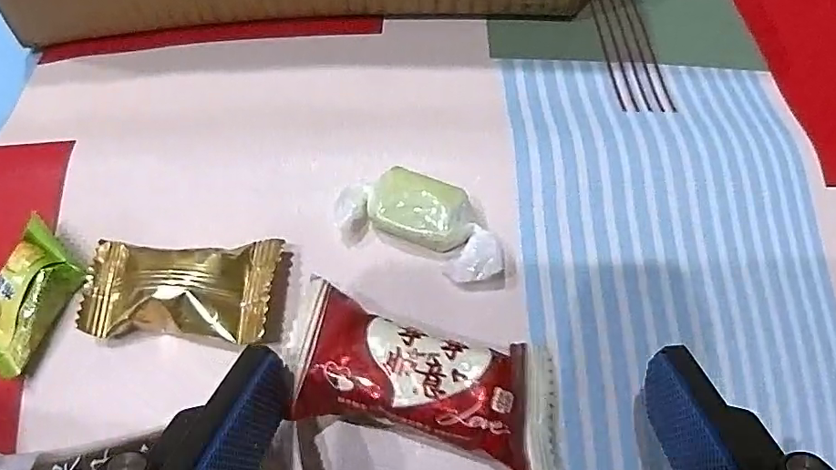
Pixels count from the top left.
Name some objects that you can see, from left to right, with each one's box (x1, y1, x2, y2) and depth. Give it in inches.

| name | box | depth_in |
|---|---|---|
| gold wrapped candy | [77, 239, 284, 344] | 5.1 |
| light green wrapped candy | [335, 166, 503, 283] | 5.6 |

